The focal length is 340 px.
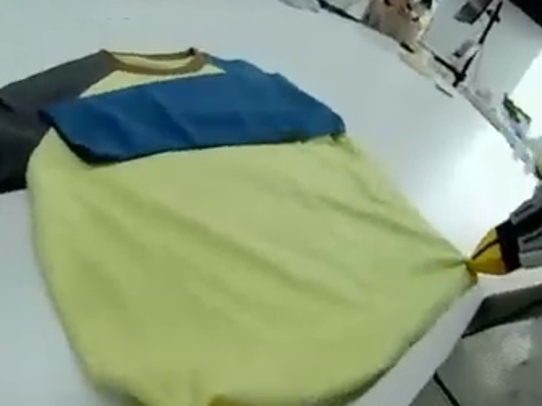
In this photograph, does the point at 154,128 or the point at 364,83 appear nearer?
the point at 154,128

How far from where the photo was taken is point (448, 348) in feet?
0.846

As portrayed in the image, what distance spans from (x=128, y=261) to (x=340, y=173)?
0.764 feet

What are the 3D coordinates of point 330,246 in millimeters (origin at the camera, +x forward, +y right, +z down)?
(265, 47, 32)

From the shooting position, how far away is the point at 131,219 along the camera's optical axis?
0.202 m

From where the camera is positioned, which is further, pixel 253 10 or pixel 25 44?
pixel 253 10

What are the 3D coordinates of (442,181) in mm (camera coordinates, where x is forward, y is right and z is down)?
(493, 272, -43)

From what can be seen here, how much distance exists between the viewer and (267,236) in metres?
0.241

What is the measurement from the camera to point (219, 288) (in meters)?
0.195

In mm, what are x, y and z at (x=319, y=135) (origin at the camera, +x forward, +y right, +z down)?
(373, 55, -75)

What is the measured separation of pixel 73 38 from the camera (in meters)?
0.357

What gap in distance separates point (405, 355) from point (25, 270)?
0.261 metres

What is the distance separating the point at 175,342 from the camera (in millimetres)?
160

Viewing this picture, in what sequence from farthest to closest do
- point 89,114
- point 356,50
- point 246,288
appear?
point 356,50, point 89,114, point 246,288

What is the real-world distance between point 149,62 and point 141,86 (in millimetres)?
71

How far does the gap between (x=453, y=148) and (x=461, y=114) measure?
604mm

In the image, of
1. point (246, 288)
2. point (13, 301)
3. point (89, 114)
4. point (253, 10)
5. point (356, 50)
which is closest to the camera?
point (13, 301)

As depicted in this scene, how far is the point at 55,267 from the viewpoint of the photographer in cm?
15.7

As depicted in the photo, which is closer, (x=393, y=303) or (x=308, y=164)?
(x=393, y=303)

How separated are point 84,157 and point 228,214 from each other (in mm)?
112

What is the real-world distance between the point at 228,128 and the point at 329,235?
130 millimetres

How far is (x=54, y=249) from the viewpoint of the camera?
16.4cm

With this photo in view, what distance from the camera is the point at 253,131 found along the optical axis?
32.4cm
